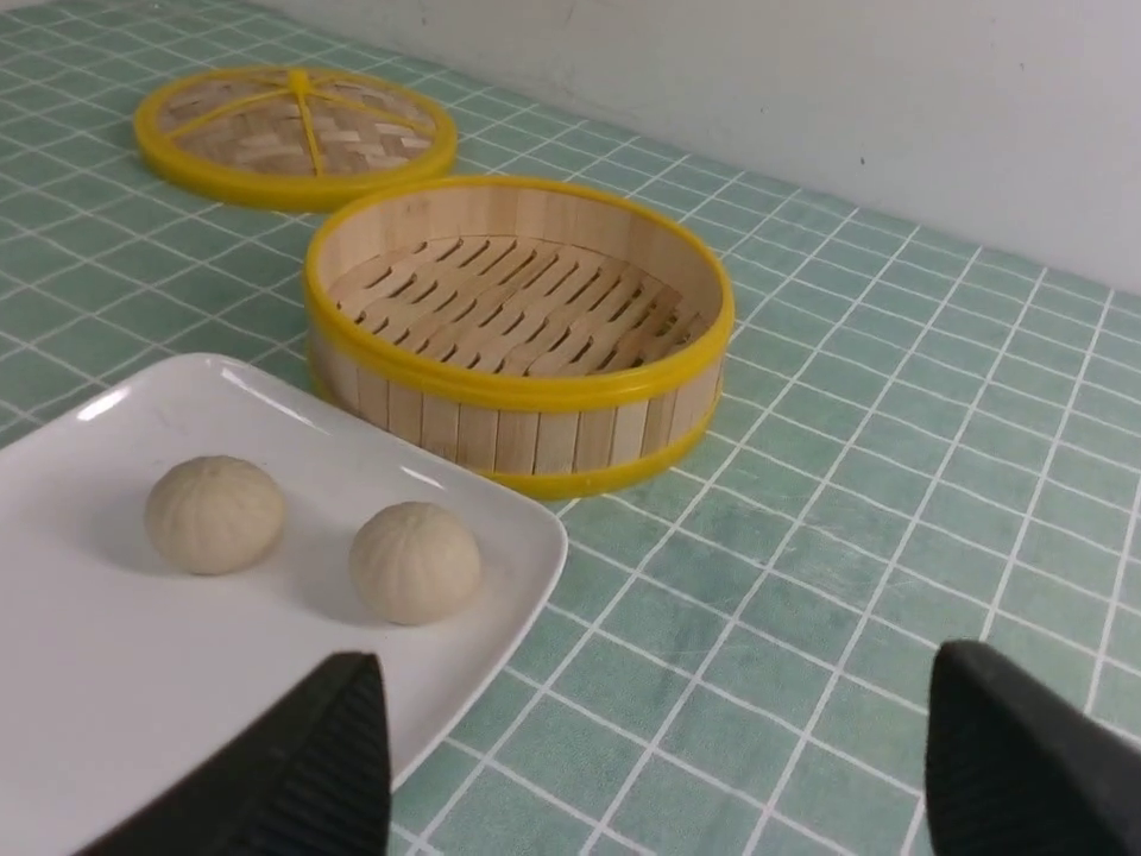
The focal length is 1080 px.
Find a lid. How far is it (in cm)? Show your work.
Location: (275, 138)
Edges: (136, 132), (456, 146)
Size in pixels = √((456 - 136)² + (146 - 132)²) = 320 px
Physical size ≈ 22.4 cm
Distance = focal length × physical size / size in pixels = 1080 × 22.4 / 320 = 75.6 cm
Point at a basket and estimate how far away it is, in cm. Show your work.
Location: (518, 301)
Edges: (312, 240), (714, 404)
Size in pixels = √((714 - 312)² + (404 - 240)²) = 434 px
Physical size ≈ 22.7 cm
Distance = focal length × physical size / size in pixels = 1080 × 22.7 / 434 = 56.5 cm
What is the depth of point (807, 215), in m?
0.83
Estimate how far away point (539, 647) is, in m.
0.45
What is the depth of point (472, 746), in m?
0.41
